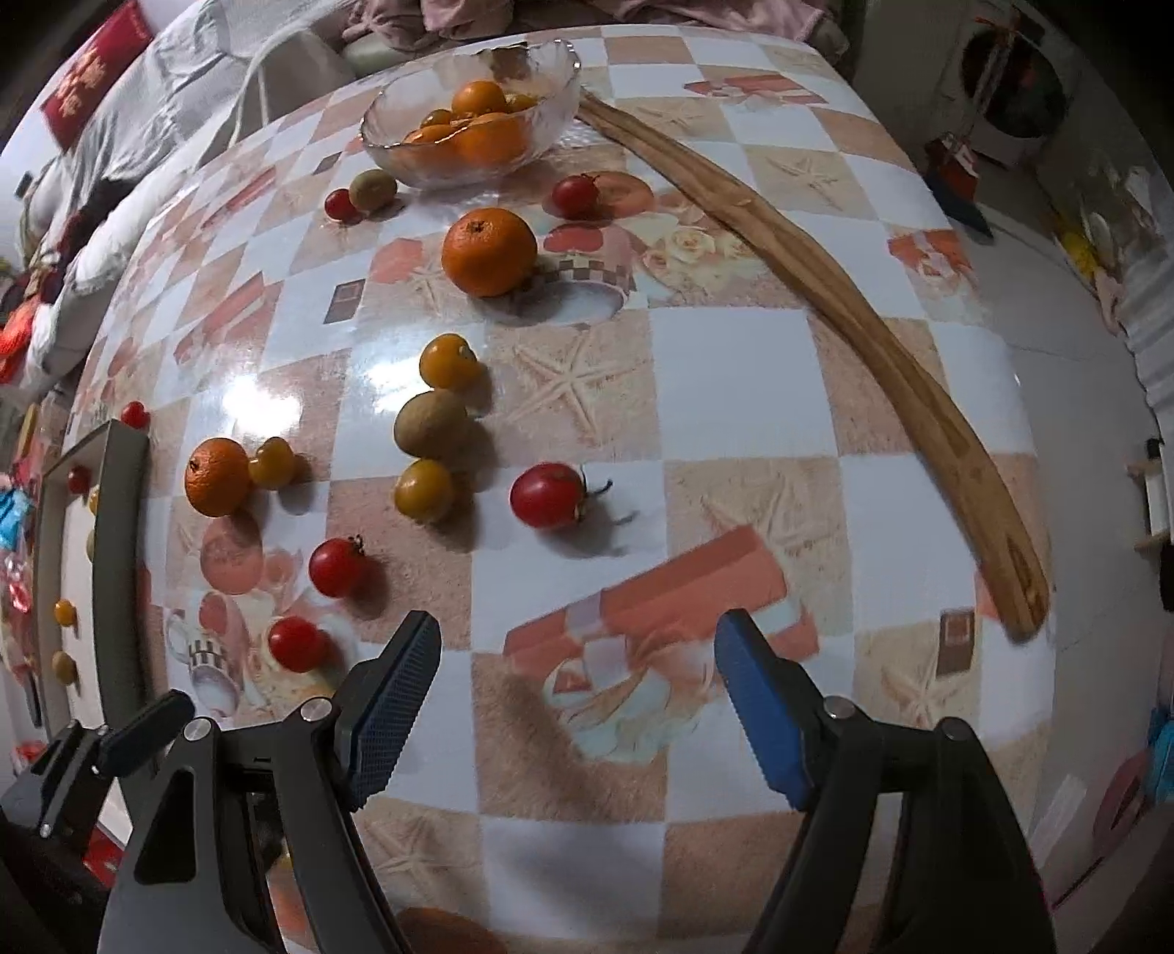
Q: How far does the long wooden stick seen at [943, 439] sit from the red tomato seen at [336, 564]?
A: 22.5 centimetres
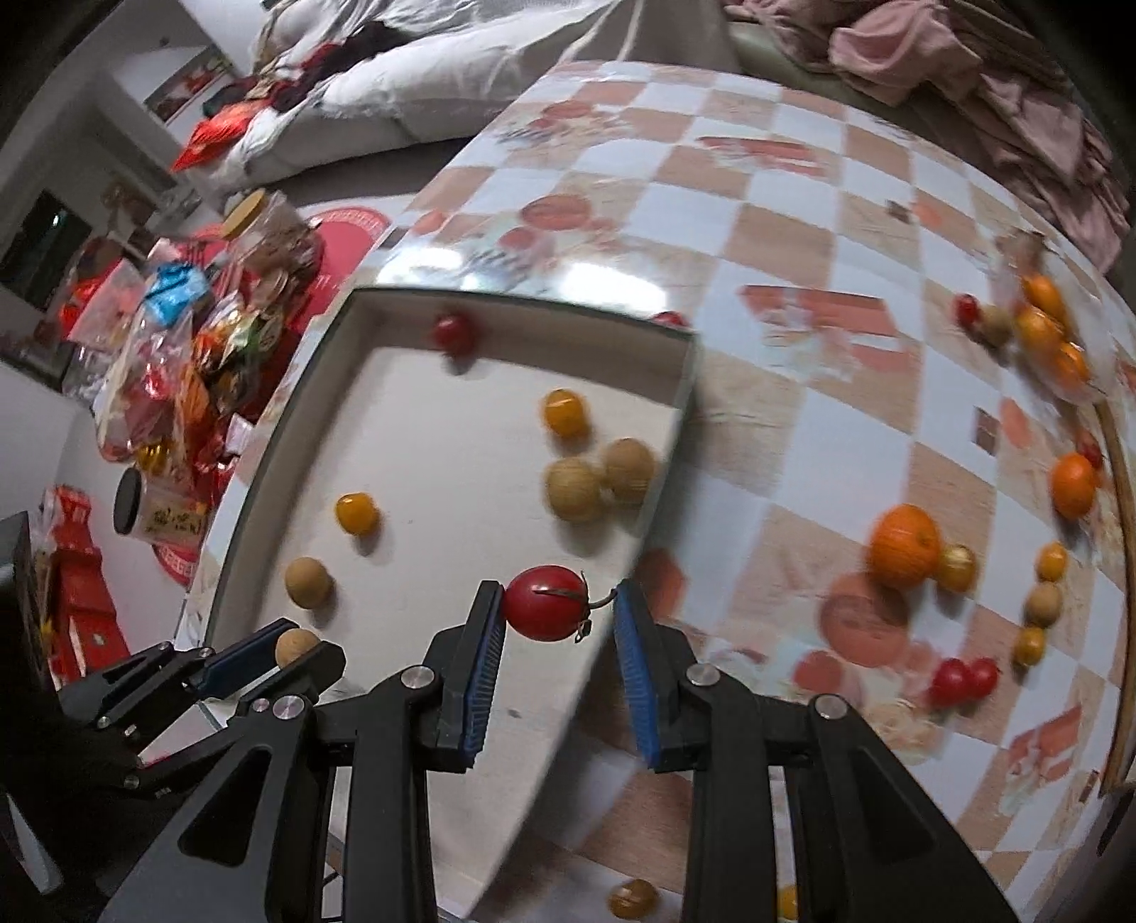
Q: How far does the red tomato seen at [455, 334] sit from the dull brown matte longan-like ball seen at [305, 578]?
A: 15.1 centimetres
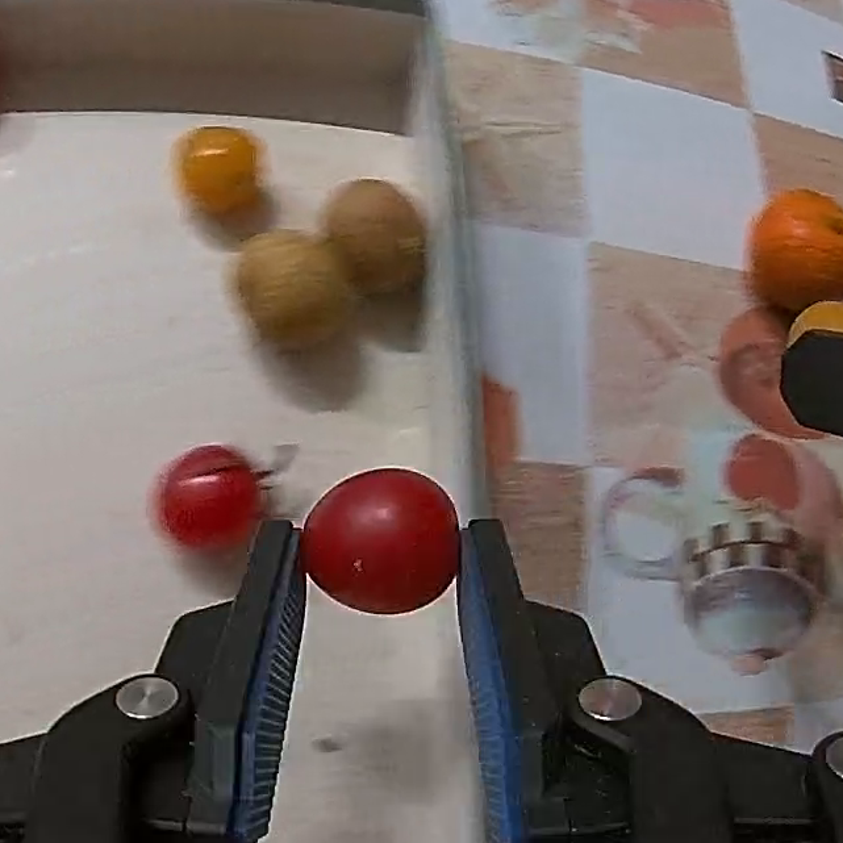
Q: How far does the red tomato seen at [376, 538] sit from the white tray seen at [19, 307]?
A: 11.8 centimetres
